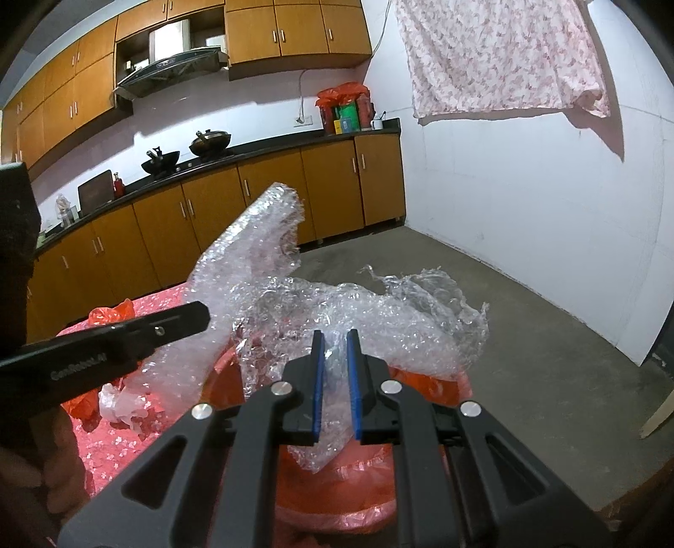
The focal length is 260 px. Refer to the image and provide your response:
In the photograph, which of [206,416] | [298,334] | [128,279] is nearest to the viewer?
[206,416]

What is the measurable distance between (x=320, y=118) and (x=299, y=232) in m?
1.084

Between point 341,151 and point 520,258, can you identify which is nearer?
point 520,258

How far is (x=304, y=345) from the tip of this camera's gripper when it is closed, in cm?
2.1

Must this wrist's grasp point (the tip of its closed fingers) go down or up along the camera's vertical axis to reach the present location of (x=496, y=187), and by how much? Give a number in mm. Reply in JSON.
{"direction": "up", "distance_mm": 467}

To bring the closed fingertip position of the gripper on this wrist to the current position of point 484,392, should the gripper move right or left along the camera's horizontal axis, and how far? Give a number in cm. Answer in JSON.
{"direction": "right", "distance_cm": 46.7}

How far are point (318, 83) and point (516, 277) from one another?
2112mm

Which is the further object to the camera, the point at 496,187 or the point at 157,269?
the point at 157,269

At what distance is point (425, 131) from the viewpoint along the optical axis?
1405 mm

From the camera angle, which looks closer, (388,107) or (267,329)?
(267,329)

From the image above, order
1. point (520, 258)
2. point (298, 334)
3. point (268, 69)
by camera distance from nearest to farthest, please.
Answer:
point (298, 334) < point (520, 258) < point (268, 69)

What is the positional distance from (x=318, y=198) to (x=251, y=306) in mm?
1651

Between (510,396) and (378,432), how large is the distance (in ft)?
2.740

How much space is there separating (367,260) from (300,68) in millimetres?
1715

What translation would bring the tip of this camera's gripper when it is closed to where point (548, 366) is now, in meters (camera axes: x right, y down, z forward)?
(0.755, 0.293, 0.513)

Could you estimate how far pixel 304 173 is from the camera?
158.8cm

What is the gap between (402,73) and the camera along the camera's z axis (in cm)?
134.1

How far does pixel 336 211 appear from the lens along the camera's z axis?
5.833ft

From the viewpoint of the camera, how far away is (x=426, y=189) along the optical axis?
1627 millimetres

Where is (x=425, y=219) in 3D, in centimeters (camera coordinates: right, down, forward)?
(63.8, -38.7, 175.3)

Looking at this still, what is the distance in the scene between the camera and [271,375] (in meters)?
0.117

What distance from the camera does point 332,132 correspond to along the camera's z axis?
190.9cm

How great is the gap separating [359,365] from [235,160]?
5.342 ft

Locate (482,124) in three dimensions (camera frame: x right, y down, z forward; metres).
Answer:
(0.728, -0.743, 0.978)

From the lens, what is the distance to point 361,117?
182.2cm

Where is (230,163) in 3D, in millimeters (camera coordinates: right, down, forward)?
(-651, -679, 1399)

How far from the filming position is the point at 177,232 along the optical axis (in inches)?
56.43
